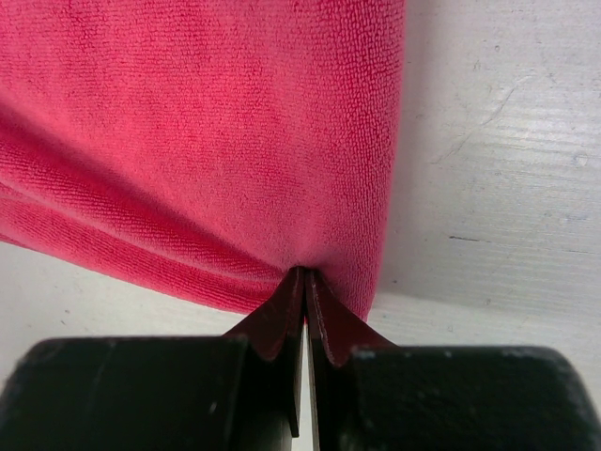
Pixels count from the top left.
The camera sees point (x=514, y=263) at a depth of 127 mm.
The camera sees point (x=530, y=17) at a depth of 90 mm.
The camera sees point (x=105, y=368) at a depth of 32 mm.
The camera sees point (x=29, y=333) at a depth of 254 mm.
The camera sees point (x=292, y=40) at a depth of 99 mm.
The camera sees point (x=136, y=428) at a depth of 29 mm.
